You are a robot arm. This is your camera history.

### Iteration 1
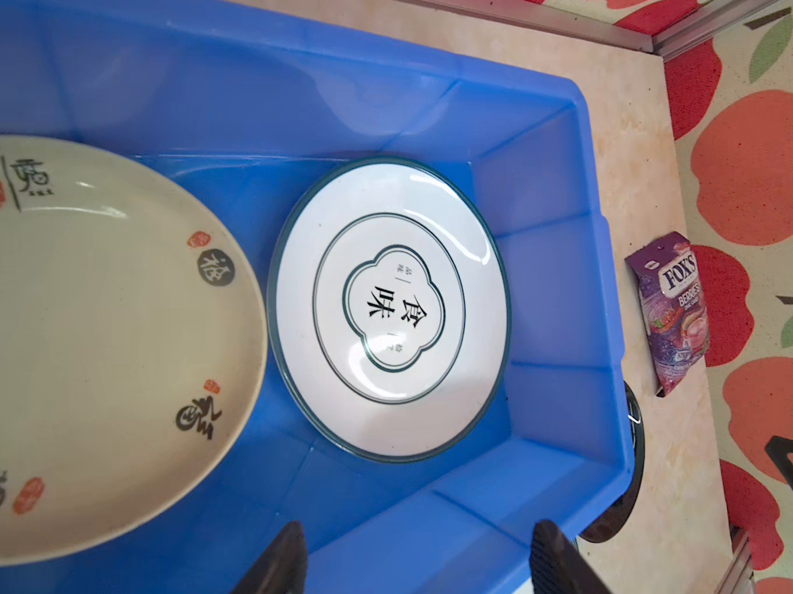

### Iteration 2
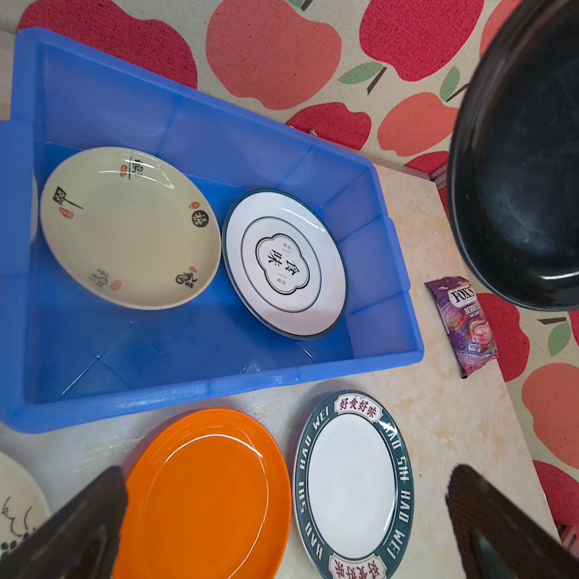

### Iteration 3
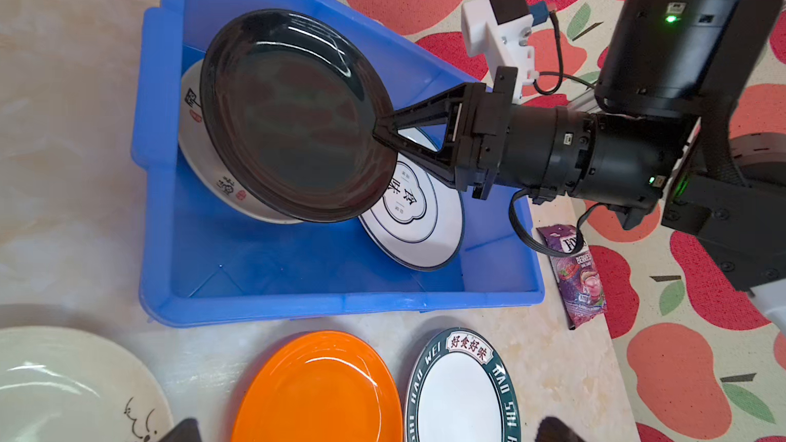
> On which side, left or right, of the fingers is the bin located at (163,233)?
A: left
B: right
A
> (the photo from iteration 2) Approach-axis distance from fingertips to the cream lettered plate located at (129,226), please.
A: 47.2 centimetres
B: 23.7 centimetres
B
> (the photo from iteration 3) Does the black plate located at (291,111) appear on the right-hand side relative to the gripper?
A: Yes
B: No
B
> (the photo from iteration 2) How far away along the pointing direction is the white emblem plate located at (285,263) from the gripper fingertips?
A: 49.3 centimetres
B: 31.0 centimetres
B
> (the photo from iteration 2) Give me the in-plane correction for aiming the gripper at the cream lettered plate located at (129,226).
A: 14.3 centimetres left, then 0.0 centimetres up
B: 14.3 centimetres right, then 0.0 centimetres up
A
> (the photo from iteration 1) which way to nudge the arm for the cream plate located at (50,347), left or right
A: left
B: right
A
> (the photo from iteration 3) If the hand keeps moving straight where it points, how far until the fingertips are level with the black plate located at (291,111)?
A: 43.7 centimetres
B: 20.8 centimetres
B
